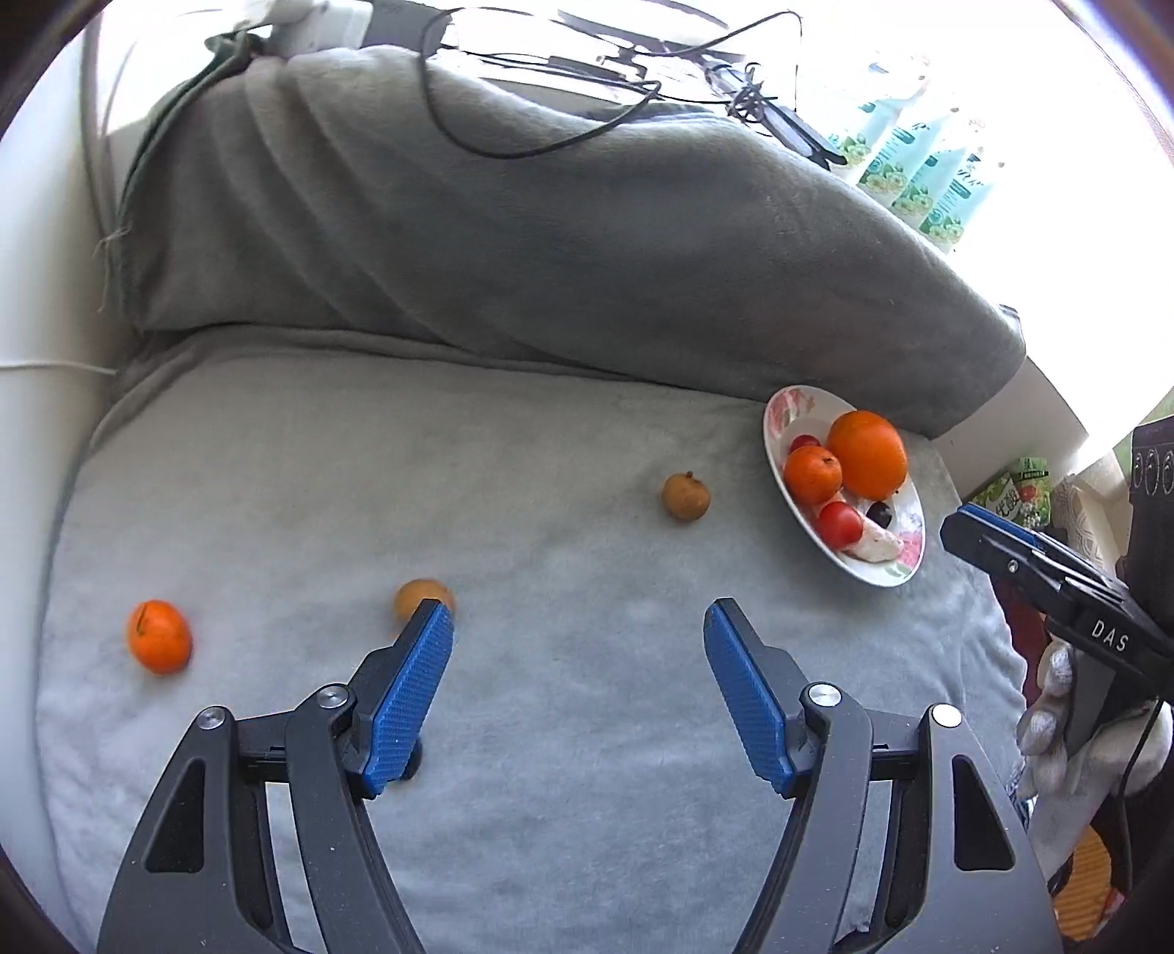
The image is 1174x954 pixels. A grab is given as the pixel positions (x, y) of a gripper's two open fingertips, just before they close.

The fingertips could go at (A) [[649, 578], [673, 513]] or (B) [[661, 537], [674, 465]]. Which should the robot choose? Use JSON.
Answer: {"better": "B", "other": "finger_hits_object"}

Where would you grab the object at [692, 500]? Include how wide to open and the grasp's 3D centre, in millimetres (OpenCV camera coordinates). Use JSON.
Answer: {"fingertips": [[630, 465], [727, 545]], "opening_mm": 77, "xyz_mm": [62, 11, 271]}

